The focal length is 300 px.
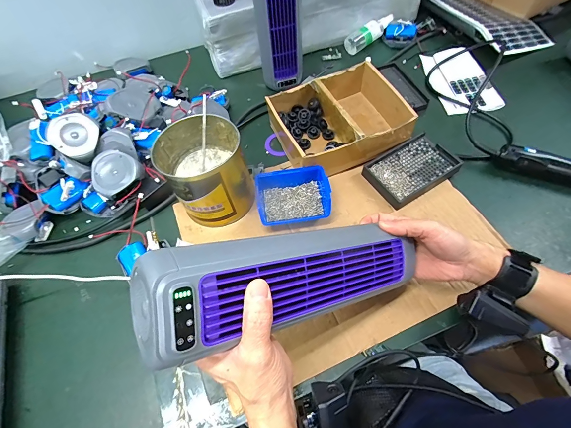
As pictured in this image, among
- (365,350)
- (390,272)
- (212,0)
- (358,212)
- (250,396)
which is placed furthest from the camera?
(212,0)

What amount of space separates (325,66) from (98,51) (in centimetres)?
53.5

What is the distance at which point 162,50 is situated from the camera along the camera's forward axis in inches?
29.71

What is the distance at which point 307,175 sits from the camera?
18.91 inches

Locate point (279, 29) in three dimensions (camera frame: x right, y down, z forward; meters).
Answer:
(-0.012, -0.335, 0.545)

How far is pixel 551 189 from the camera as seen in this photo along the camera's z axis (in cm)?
49.1

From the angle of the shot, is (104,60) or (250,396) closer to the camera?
(250,396)

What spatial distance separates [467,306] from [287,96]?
0.43 metres

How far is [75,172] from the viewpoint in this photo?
480 millimetres

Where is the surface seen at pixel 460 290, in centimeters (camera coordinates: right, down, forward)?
(23.9, 10.4, 40.8)

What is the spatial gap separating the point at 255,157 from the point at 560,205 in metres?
0.50

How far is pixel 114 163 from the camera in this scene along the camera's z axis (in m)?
0.49

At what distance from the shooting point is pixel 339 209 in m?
0.48

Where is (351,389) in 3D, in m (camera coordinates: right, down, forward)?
(0.088, 0.234, 0.401)

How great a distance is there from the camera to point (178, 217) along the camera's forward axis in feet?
1.62

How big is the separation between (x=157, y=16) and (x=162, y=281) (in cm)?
78.5

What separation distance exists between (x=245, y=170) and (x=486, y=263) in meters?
0.34

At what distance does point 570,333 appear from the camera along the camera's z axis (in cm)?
33.3

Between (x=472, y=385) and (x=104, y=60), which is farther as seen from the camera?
(x=104, y=60)

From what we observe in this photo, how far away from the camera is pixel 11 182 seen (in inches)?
19.23

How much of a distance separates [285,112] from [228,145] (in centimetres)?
14.9

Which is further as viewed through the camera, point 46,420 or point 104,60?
point 104,60

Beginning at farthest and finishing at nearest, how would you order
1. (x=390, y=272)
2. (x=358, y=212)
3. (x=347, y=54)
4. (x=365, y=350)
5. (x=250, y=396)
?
(x=347, y=54) > (x=358, y=212) > (x=365, y=350) > (x=390, y=272) > (x=250, y=396)
